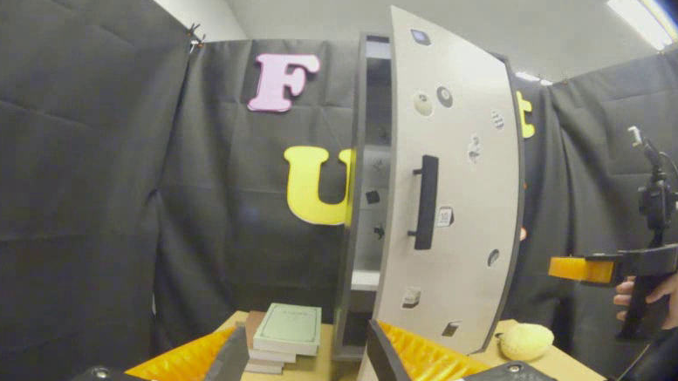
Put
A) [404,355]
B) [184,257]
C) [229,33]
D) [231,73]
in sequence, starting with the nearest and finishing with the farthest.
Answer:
[404,355] < [184,257] < [231,73] < [229,33]

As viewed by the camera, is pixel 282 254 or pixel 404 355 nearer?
pixel 404 355

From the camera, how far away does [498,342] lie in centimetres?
77.0

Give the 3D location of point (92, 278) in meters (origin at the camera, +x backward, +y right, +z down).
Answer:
(-0.592, -0.782, 0.332)

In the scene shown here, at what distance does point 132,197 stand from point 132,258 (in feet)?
0.836

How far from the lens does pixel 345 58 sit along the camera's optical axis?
118.9 cm

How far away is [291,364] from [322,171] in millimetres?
780

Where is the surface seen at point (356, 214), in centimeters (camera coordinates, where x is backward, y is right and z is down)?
(-56.3, 3.6, 5.4)

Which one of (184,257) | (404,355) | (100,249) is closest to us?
(404,355)

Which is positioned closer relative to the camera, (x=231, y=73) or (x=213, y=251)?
(x=213, y=251)

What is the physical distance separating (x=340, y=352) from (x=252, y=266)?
55.2cm

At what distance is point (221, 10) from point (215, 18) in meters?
0.184

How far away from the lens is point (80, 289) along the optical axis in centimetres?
53.5

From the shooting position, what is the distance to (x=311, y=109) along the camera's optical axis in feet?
3.694

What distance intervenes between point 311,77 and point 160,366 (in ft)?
4.155

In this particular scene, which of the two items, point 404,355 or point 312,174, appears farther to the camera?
point 312,174

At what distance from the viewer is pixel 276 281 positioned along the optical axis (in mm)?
989

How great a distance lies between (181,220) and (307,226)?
1.641 ft

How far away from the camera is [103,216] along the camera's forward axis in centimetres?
67.1

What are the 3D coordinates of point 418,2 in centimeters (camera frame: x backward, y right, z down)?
(-176.4, 72.8, -177.9)

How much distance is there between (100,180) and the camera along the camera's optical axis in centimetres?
66.9

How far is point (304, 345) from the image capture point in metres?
0.621

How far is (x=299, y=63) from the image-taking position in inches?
45.42
